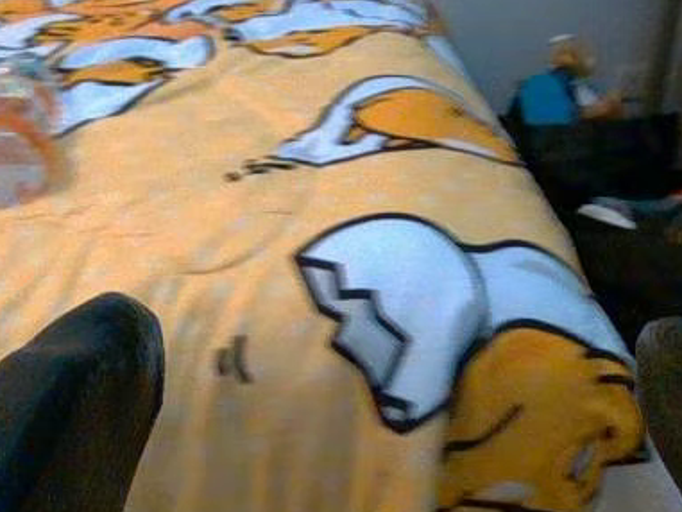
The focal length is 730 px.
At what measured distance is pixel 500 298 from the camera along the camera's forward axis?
38.4cm

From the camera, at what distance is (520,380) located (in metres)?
0.377

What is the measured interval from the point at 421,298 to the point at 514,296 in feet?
0.173

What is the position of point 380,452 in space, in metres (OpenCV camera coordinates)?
(0.020, 0.100, 0.367)

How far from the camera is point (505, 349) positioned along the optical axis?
0.375m

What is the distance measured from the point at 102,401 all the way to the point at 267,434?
29.9 cm

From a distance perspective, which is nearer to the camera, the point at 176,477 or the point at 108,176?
the point at 176,477

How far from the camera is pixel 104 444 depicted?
80 mm

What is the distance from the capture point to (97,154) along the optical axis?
1.617 ft

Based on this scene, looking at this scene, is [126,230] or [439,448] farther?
[126,230]

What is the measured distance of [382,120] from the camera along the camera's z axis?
0.514 metres

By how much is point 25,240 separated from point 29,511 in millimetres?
388

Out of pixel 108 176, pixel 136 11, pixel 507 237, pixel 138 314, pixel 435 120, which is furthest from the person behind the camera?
pixel 136 11

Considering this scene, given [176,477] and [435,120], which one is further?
[435,120]

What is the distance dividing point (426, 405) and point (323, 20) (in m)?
0.514

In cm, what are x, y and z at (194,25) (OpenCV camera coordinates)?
(-15.5, -24.2, 76.9)

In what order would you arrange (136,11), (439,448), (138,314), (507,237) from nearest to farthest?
(138,314) → (439,448) → (507,237) → (136,11)

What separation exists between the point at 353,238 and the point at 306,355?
0.232ft

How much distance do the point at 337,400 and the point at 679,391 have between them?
0.923 ft

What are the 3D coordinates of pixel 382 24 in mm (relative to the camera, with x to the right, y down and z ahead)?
(43, -240, 754)

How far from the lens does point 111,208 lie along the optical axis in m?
0.437

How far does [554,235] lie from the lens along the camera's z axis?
1.460ft

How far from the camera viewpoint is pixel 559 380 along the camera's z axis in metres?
0.382
